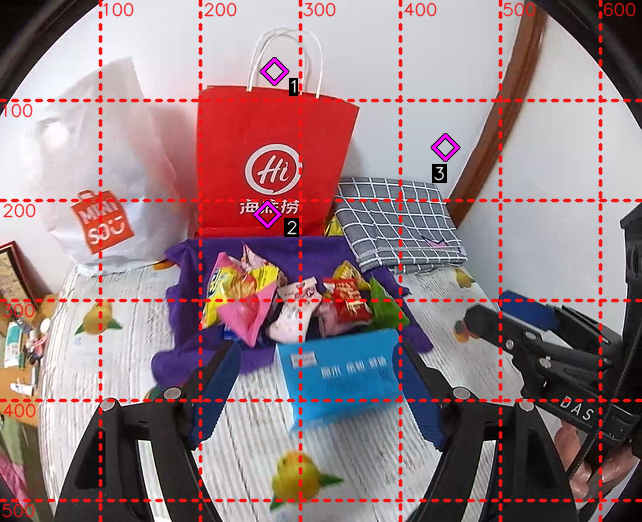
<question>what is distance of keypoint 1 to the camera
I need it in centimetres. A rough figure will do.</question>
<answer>approx. 30 centimetres</answer>
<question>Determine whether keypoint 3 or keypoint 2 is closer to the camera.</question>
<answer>keypoint 2</answer>
